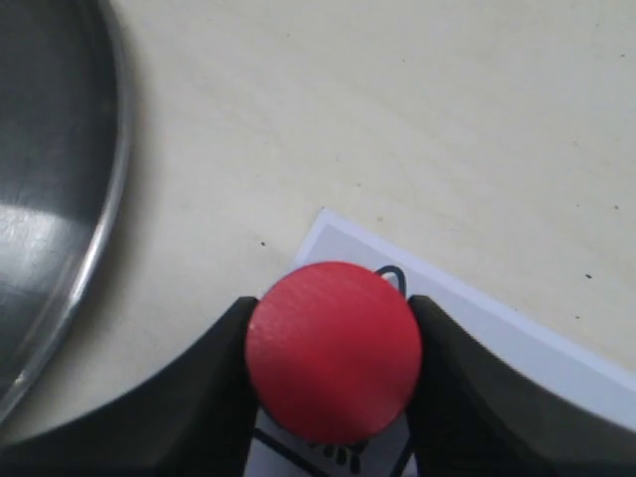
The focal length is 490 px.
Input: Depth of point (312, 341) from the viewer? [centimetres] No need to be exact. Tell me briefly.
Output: The distance from the camera to point (312, 341) is 9 centimetres.
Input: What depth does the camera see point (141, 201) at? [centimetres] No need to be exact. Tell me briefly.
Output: The camera sees point (141, 201) at a depth of 16 centimetres.
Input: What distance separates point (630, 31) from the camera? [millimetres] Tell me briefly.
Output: Along the camera's viewing axis, point (630, 31) is 178 millimetres out.
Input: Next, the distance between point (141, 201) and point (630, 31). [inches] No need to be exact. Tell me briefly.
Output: Taking depth into account, point (141, 201) and point (630, 31) are 7 inches apart.
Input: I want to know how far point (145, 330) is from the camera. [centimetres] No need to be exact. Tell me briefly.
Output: Point (145, 330) lies at roughly 15 centimetres from the camera.
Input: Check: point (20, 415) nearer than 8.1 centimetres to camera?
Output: no
